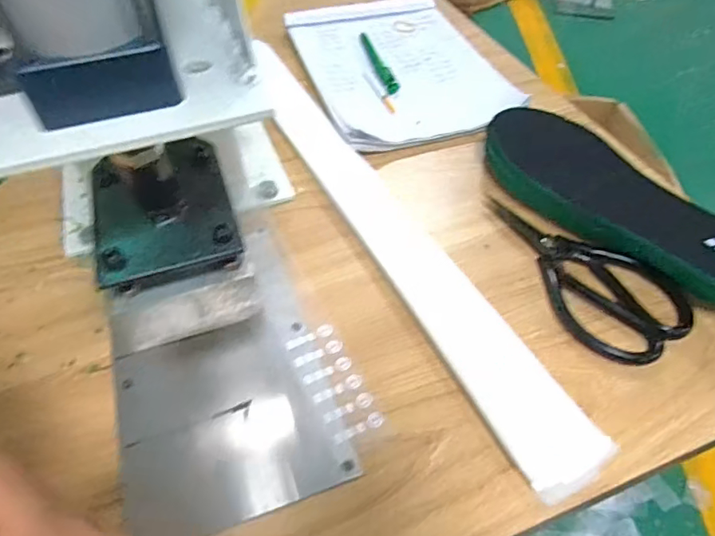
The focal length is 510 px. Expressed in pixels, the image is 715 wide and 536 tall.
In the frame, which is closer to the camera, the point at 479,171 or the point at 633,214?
the point at 633,214

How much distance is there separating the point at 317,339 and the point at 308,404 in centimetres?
5.3

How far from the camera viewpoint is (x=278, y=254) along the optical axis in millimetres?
441

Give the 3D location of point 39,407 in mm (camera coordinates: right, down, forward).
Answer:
(-222, 97, 356)

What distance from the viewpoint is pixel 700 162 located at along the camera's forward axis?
1948 millimetres

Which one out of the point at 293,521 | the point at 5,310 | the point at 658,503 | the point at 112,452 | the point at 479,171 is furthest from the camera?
the point at 658,503

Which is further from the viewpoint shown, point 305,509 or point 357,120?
point 357,120

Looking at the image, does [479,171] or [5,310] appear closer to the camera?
[5,310]

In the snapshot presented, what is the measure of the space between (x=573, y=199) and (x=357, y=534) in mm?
322

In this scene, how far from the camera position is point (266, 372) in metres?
0.37

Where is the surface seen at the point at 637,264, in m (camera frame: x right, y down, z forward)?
(0.227, -0.003, 0.414)

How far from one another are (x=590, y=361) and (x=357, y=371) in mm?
169

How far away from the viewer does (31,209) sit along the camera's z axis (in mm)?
479

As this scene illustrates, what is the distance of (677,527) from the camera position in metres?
1.01

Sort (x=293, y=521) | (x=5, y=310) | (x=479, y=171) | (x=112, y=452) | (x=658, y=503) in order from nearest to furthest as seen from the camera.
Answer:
1. (x=293, y=521)
2. (x=112, y=452)
3. (x=5, y=310)
4. (x=479, y=171)
5. (x=658, y=503)

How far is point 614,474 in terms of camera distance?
0.32 metres

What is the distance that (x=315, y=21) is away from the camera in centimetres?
69.3

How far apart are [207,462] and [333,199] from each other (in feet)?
0.81

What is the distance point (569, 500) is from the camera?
1.018ft

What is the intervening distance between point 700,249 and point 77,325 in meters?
0.48

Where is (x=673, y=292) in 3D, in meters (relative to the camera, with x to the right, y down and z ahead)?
(0.248, 0.019, 0.403)

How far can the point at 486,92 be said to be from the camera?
582mm

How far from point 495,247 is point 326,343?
0.17 metres
